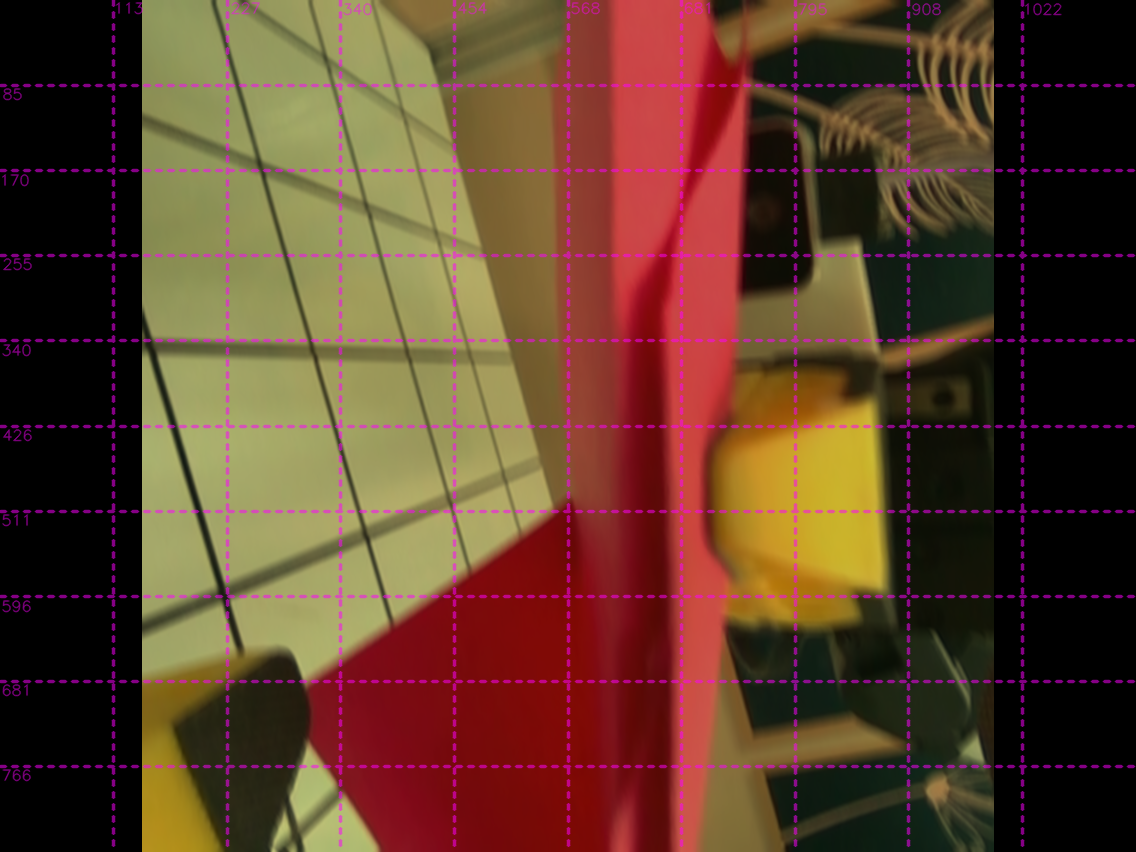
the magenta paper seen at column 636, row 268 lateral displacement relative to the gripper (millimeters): left by 1
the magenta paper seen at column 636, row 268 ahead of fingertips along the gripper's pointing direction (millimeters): 15
